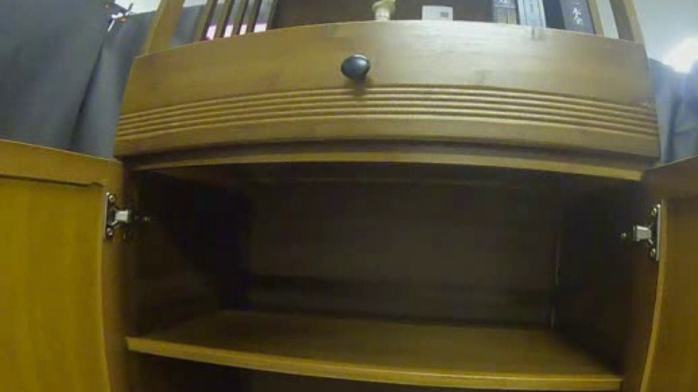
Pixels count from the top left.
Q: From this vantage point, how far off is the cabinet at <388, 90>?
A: Depth: 384 mm.
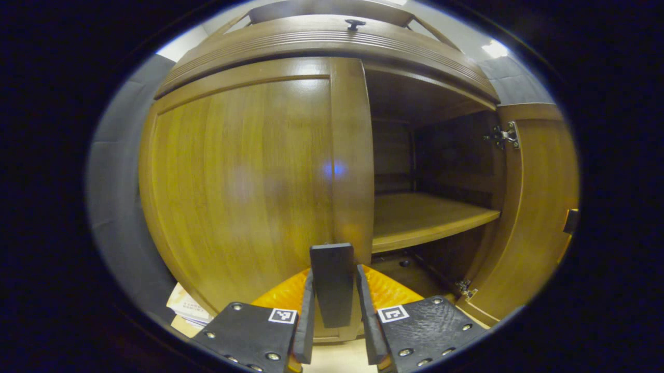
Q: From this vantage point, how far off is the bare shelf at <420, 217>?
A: Depth: 228 mm.
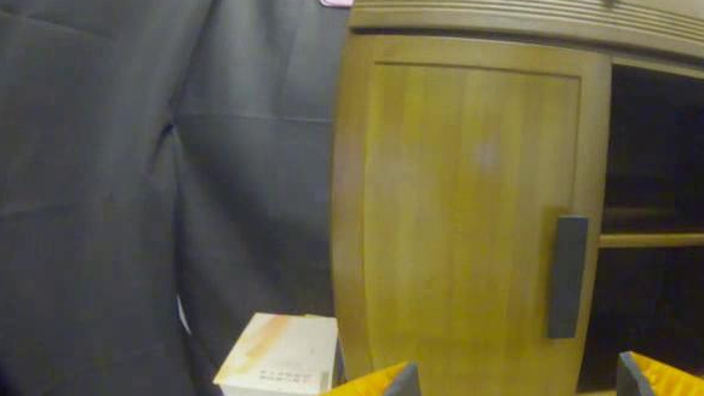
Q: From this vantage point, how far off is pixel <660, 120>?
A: Depth: 592 mm.
